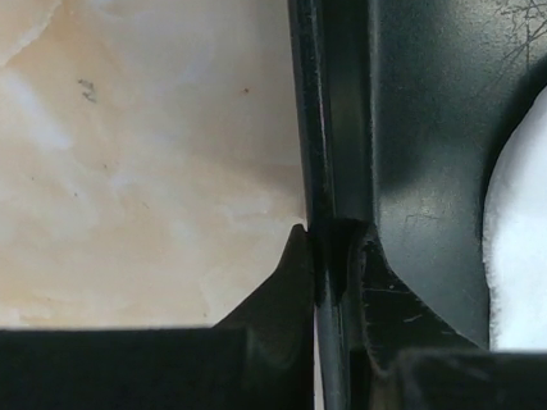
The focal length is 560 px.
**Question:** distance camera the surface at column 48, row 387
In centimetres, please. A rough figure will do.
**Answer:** 3 centimetres.

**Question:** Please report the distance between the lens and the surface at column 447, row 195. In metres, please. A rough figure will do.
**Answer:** 0.15 metres.

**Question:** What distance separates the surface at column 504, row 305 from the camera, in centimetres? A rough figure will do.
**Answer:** 16 centimetres.

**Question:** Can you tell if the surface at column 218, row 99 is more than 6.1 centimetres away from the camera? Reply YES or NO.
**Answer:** YES.

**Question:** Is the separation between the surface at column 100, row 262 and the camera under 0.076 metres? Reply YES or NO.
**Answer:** NO.

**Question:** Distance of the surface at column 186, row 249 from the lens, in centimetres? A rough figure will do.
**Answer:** 17 centimetres.

